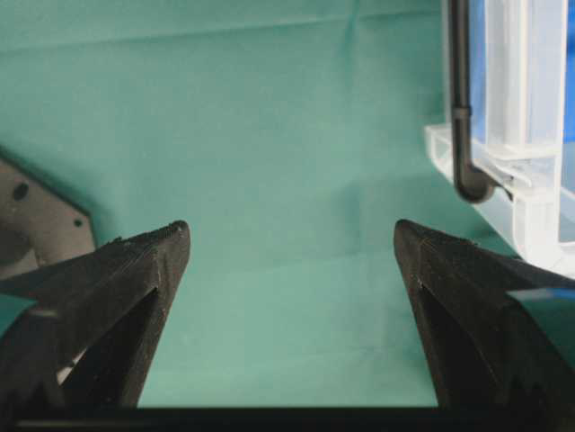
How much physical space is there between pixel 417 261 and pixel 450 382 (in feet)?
0.098

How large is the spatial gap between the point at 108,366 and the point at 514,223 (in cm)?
18.5

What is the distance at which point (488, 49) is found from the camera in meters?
0.225

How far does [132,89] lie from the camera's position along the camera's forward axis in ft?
1.196

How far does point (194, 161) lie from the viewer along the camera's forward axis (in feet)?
1.257

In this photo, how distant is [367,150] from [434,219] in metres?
0.072

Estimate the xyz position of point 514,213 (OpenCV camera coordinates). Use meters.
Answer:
(0.101, 0.001, 0.244)

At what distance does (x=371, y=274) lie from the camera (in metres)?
0.421

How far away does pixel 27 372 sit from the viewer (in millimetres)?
89

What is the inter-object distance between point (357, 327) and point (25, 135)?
27.1cm

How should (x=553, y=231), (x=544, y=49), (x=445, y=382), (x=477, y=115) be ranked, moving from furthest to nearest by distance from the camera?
(x=477, y=115) > (x=553, y=231) > (x=544, y=49) > (x=445, y=382)

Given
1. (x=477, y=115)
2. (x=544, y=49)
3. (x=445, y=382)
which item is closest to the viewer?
(x=445, y=382)

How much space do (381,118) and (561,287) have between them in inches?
11.21

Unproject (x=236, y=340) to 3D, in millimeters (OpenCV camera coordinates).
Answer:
(-32, 98, 434)

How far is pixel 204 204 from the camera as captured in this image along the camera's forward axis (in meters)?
0.394

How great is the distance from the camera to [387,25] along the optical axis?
36.1 centimetres

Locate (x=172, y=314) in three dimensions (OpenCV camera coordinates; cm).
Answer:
(-7.8, 7.6, 42.3)

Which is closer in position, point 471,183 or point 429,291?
point 429,291

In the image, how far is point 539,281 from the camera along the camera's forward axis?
11.1cm

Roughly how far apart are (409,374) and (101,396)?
37.1 cm

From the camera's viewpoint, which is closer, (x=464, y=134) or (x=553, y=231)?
(x=553, y=231)

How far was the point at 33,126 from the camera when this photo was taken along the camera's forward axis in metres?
0.369

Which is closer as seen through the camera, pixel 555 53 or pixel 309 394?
pixel 555 53
